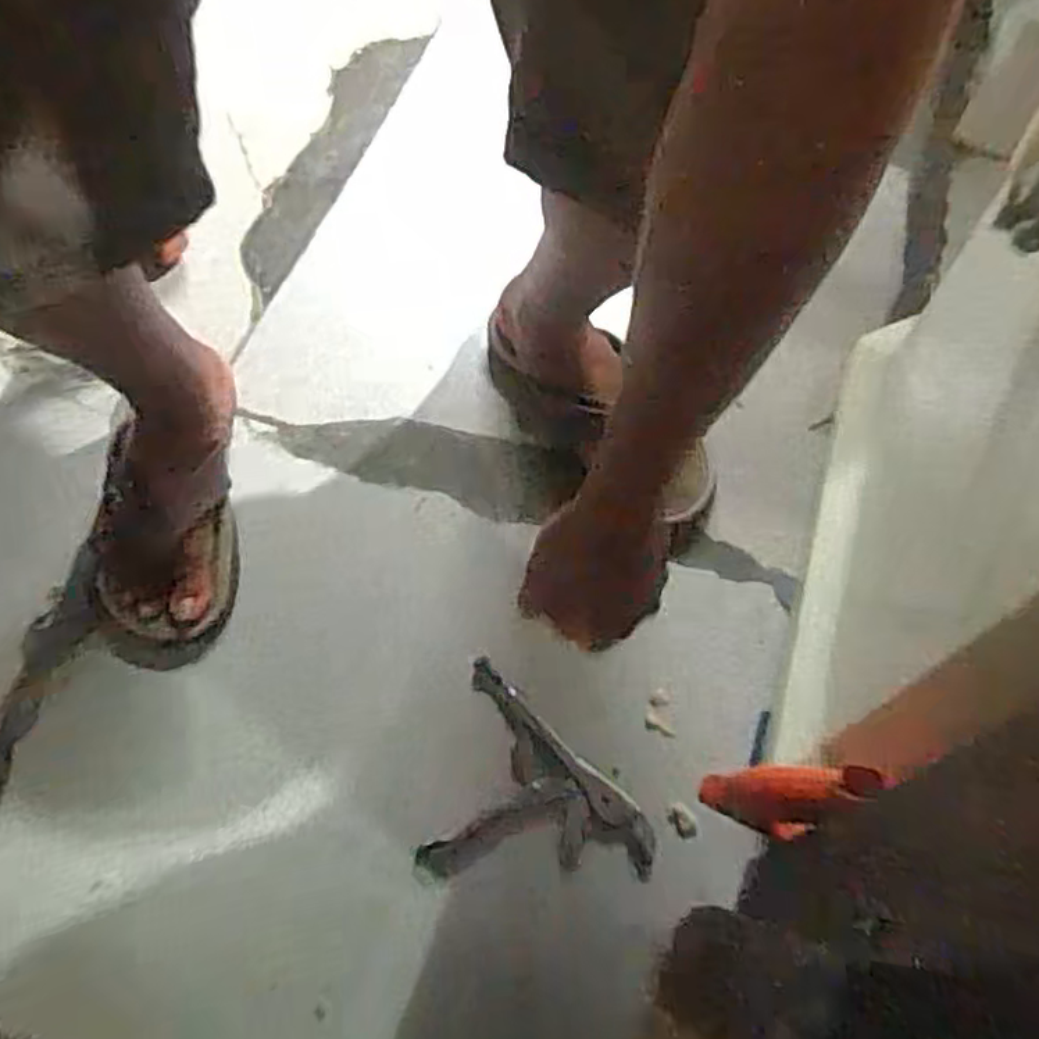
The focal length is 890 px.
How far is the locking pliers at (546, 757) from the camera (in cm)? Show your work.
Edge pixels: (414, 852), (656, 852)
Physical span parallel to the image plane ≈ 17.9 cm
Span in pixels = 656 − 414 = 242 px
Distance = focal length × physical span / span in pixels = 890 × 17.9 / 242 = 65.8 cm
